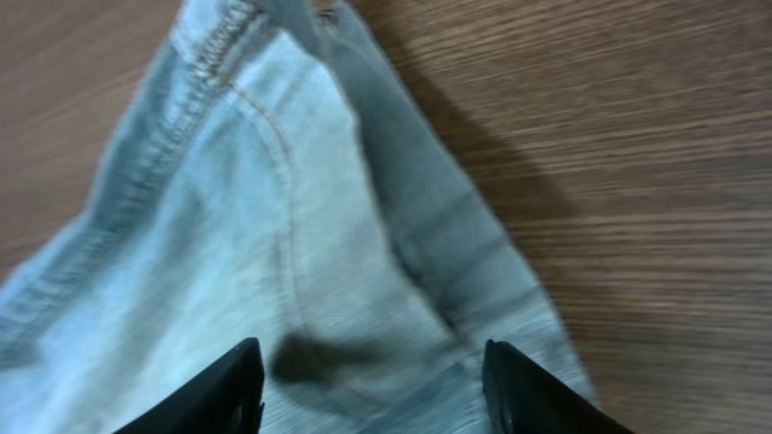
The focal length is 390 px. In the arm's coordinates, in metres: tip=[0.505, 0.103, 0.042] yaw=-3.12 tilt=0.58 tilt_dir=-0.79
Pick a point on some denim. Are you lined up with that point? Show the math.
Denim: at (197, 230)
Spot straight below the gripper: (417, 330)
Offset right in the picture ≈ -0.113 m
Offset up in the picture ≈ 0.026 m
Picture right, in the arm's axes = (cos(yaw), sin(yaw)) = (cos(-3.12), sin(-3.12)) = (-1.000, -0.022)
Picture up, in the arm's axes = (-sin(yaw), cos(yaw)) = (0.022, -1.000)
Move = offset right × picture right + offset up × picture up = -0.113 × (-1.000, -0.022) + 0.026 × (0.022, -1.000) = (0.114, -0.024) m
Goal = tip + move = (0.505, 0.103) + (0.114, -0.024) = (0.619, 0.079) m
Distance to move = √(0.114² + (-0.024)²) = 0.116 m
Lined up (within 0.02 m)? 0.116 ≥ 0.02, so no
